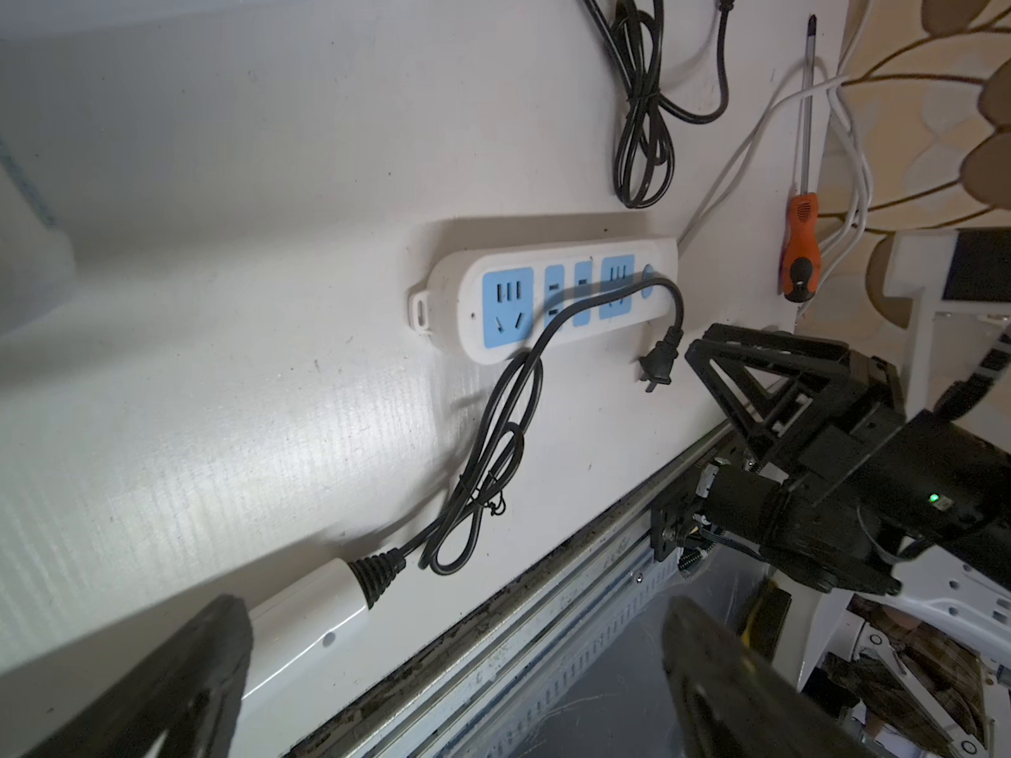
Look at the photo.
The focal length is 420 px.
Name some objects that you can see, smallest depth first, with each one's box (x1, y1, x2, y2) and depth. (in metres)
white power strip: [409, 238, 678, 364], 0.199 m
black power cord: [583, 0, 734, 209], 0.240 m
black power cord: [401, 276, 684, 575], 0.255 m
orange screwdriver: [780, 15, 821, 303], 0.465 m
white cable: [820, 91, 875, 286], 0.542 m

